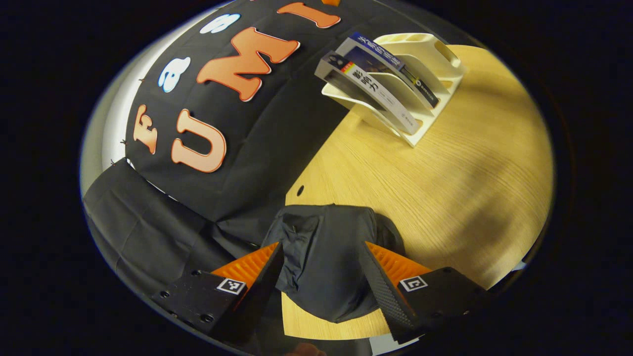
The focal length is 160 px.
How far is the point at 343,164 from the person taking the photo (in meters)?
0.506

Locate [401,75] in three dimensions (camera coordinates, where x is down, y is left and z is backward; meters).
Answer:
(-0.251, -0.180, -0.221)

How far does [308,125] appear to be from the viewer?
694 mm

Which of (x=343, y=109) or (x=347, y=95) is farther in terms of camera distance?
(x=343, y=109)

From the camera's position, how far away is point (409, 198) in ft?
0.827

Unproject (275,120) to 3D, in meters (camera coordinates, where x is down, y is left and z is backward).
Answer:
(-0.312, 0.180, -0.642)

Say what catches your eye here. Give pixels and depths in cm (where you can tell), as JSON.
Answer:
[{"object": "cream bookshelf", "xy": [425, 71]}, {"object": "wooden table", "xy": [445, 163], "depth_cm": 20.8}, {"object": "black schoolbag", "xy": [328, 257]}]

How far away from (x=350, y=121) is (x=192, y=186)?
0.927 meters

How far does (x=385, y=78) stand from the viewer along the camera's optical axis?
244 mm

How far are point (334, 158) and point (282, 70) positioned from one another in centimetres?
50.2

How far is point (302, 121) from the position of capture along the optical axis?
67.7 cm

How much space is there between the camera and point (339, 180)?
0.481 metres

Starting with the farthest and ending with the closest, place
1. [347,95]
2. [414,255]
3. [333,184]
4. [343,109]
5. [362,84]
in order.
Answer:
[343,109]
[333,184]
[347,95]
[362,84]
[414,255]

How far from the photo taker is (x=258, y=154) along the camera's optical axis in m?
0.718

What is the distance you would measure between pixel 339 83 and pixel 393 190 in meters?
0.297

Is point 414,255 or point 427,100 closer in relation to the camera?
point 414,255

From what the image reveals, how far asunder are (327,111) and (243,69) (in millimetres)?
450

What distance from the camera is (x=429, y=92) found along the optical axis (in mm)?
232
